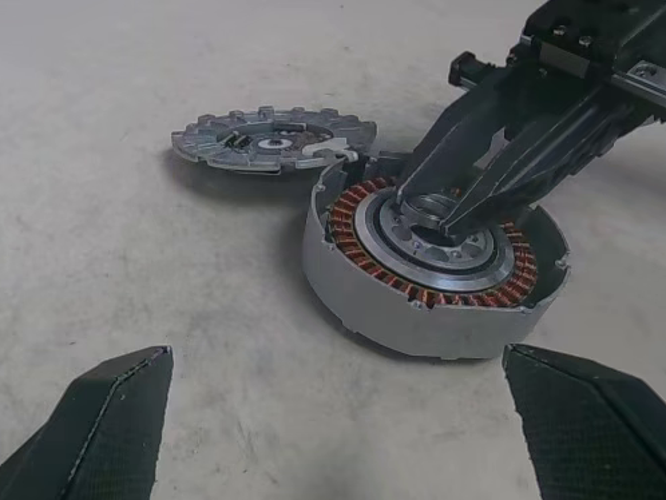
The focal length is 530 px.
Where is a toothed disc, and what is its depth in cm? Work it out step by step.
Pixel: (268, 134)
Opposite edges: (171, 137), (372, 145)
Apparent size = sqrt((372 - 171)^2 + (145 - 137)^2) = 201 px
Real size: about 7.8 cm
Depth = focal length * real size / apparent size = 530 * 7.8 / 201 = 20.6 cm
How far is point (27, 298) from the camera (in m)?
0.159
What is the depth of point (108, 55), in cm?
27.2
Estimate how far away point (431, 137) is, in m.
0.191
